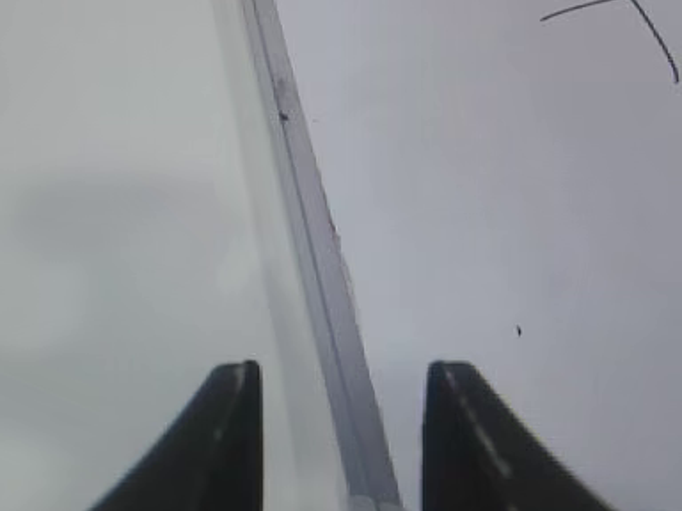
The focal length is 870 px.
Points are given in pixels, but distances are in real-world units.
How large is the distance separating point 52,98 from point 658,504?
1.113ft

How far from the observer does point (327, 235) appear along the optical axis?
1.289 ft

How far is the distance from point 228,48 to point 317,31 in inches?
1.91

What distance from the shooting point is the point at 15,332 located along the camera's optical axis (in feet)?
1.252

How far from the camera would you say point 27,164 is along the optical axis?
0.430 metres

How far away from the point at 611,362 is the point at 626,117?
0.127 m

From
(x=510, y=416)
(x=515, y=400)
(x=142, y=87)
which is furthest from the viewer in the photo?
(x=142, y=87)

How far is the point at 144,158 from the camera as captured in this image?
1.396ft

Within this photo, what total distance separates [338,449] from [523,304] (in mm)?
97

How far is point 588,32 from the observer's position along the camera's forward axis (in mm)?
443

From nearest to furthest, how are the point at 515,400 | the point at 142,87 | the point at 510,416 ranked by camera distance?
the point at 510,416 → the point at 515,400 → the point at 142,87

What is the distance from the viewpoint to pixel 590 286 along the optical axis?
36.9cm

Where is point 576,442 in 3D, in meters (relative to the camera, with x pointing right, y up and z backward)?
(0.088, -0.070, -0.336)

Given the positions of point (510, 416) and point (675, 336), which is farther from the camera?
point (675, 336)

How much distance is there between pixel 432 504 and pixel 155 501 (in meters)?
0.040

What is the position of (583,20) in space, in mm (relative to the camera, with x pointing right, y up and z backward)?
(125, 122, -447)

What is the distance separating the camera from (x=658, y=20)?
443 mm

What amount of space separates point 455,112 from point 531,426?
159mm

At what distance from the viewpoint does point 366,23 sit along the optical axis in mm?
460

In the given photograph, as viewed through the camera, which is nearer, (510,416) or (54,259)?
(510,416)

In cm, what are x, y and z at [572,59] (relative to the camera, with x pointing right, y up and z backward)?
(11.6, 9.8, -43.5)

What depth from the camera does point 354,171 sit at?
0.409m

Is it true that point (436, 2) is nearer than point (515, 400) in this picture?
No
